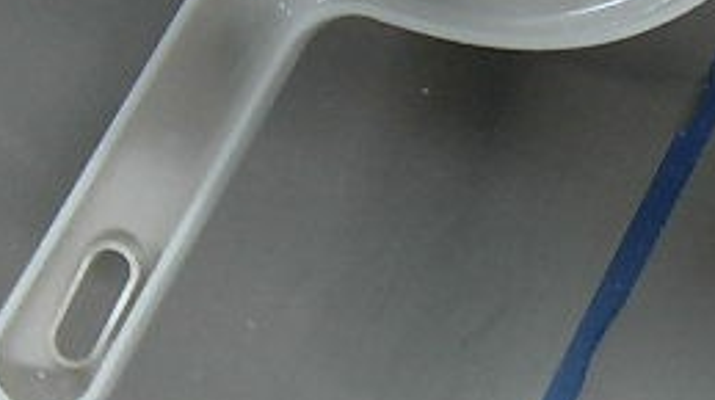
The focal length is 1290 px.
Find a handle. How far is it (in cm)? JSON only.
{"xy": [78, 313], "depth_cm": 35.1}
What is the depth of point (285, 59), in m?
0.342
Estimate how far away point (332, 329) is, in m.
0.402
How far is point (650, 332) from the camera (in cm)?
40.5
